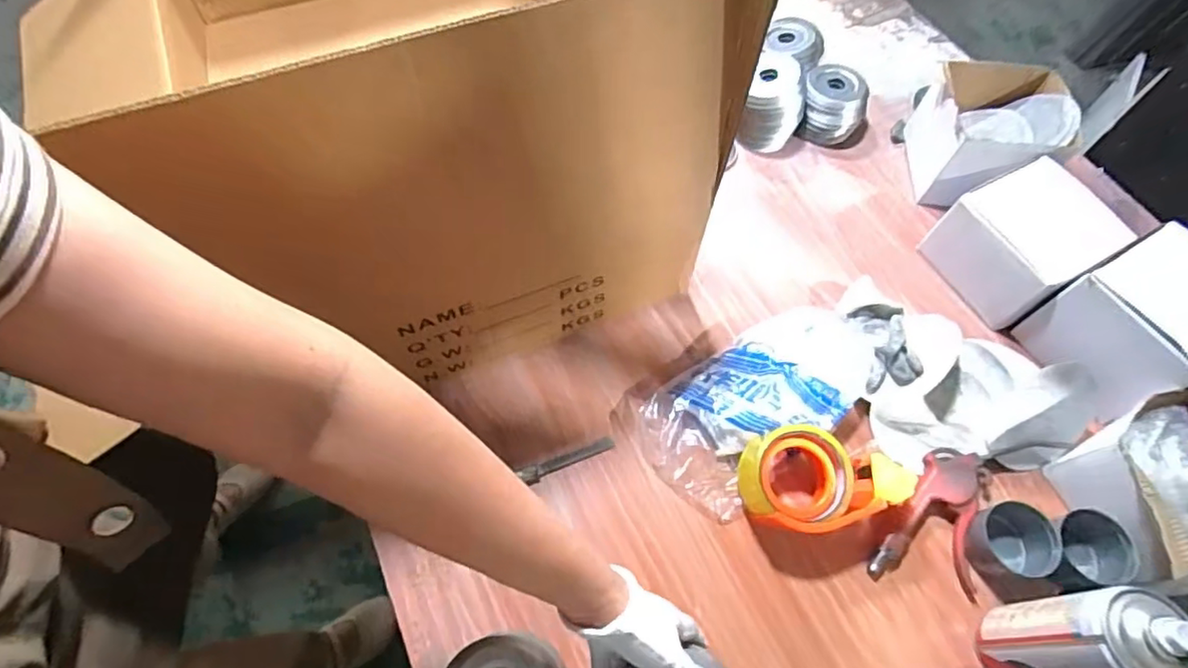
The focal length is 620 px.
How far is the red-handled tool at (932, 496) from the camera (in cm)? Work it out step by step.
Edge pixels: (972, 453), (972, 603)
Real size parallel to the image plane ≈ 14.2 cm
Size in the image = 603 − 453 = 150 px
Distance from the camera = focal length × real size / size in the image = 620 × 14.2 / 150 = 58.7 cm
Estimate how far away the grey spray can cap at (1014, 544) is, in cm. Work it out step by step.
Edge pixels: (966, 547), (1062, 547)
Real size parallel to the image plane ≈ 8.9 cm
Size in the image = 1062 − 966 = 96 px
Distance from the camera = focal length × real size / size in the image = 620 × 8.9 / 96 = 57.5 cm
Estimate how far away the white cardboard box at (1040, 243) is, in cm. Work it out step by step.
Edge pixels: (949, 285), (1090, 189)
Real size parallel to the image plane ≈ 18.8 cm
Size in the image = √((1090 − 949)² + (285 − 189)²) = 171 px
Distance from the camera = focal length × real size / size in the image = 620 × 18.8 / 171 = 68.2 cm
